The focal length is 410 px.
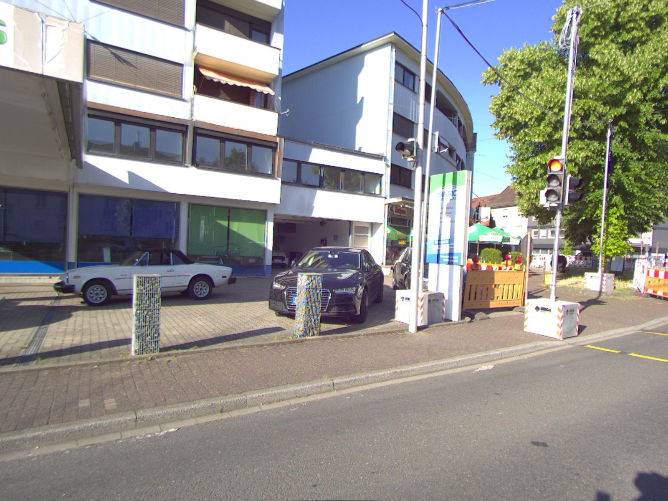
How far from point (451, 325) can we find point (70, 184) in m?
13.7

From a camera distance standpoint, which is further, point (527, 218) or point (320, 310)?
point (527, 218)

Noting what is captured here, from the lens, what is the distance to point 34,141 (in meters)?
11.7

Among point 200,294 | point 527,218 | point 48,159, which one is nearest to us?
point 200,294

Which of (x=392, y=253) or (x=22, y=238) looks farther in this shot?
(x=392, y=253)

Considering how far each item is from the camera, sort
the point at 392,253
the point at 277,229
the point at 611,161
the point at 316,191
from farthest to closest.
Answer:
the point at 277,229 > the point at 392,253 > the point at 316,191 > the point at 611,161

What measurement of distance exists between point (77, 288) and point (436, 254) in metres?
8.08

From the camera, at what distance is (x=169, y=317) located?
25.6 ft

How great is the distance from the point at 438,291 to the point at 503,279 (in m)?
3.05

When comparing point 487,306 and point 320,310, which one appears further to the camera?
point 487,306

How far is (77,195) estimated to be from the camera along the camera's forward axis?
1464cm

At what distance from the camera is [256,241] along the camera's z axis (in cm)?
1811

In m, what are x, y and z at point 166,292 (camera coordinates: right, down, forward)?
(-4.61, 1.12, 11.42)

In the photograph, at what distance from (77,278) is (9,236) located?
6.81 metres

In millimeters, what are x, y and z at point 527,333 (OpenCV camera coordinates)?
(3576, 1470, 7531)

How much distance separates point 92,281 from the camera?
9.26 meters

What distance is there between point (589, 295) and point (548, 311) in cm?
745

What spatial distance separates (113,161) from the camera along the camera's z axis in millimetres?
14471

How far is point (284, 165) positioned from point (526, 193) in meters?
13.5

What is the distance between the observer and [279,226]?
27.5 metres

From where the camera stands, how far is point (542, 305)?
7.79 m

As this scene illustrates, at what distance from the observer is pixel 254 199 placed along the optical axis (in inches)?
698

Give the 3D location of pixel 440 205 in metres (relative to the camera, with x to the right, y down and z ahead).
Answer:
(2.31, -0.94, 8.89)
